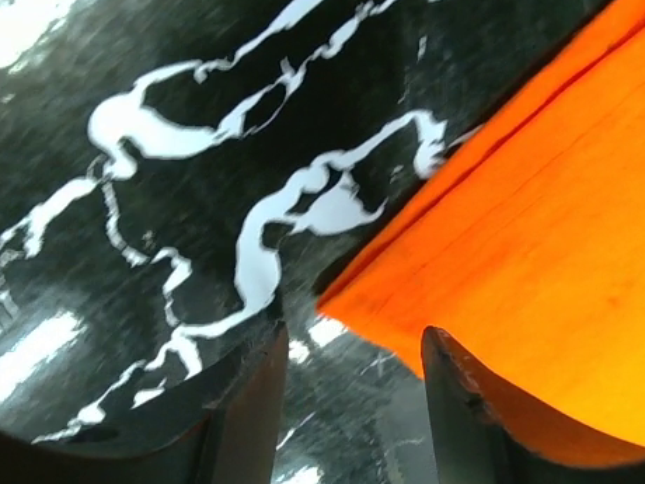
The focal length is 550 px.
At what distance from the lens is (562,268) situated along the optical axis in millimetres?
157

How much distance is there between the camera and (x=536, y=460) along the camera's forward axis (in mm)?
58

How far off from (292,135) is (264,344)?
4.8 centimetres

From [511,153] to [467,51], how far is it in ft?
0.094

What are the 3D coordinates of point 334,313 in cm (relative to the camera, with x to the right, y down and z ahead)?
(0.3, 2.0, 15.3)

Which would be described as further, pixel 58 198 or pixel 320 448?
pixel 320 448

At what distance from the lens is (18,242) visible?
13.5 cm

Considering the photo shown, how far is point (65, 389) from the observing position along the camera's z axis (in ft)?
0.527

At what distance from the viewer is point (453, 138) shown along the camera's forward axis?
133 millimetres

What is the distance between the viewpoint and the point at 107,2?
0.111 m

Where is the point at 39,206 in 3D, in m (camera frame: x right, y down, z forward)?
(-0.065, -0.008, 0.131)

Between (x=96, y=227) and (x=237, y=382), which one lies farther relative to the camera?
(x=96, y=227)

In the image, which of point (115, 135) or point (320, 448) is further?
point (320, 448)

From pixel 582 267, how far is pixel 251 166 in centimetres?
10.1

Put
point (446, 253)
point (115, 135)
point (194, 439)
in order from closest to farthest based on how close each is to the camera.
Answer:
point (194, 439) → point (115, 135) → point (446, 253)

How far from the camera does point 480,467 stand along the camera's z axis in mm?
83

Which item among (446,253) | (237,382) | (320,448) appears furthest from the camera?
(320,448)

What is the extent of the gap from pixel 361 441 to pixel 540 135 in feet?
0.388

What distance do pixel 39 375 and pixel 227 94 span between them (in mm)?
97

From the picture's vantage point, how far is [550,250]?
15.4 centimetres

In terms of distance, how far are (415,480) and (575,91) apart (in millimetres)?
152

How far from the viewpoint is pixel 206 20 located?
4.48 inches

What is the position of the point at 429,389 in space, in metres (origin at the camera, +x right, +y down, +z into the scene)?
(0.029, 0.040, 0.144)
